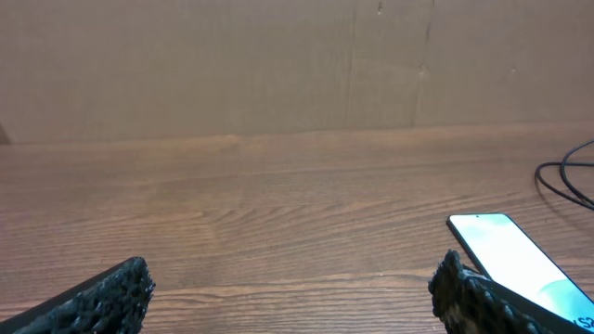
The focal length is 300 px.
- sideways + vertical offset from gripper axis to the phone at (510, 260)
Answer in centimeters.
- It's 22.1 centimeters to the right and 14.9 centimeters down.
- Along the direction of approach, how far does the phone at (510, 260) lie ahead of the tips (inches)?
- 6.5 inches from the fingertips.
